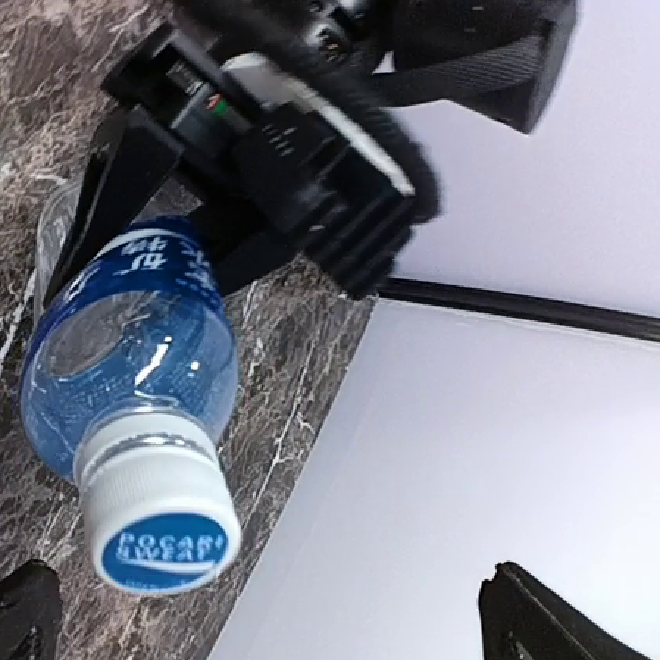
After a quarter turn clockwise of the image, which of the white cap at [159, 516] or the bottle at [130, 381] lies closer to the right edge?
[A] the white cap
[B] the bottle
Answer: [B]
If the bottle at [130, 381] were pushed sideways toward the image's nearest edge, would it go right or left?
[A] right
[B] left
Answer: [B]
After a top-bottom mirror of this image, would the bottle at [130, 381] sit in the right or left half?
[A] right
[B] left
Answer: [B]
Which of the white cap at [159, 516] or the bottle at [130, 381] sits with a smaller gap to the image's upper border?
[A] the bottle
[B] the white cap
Answer: [A]
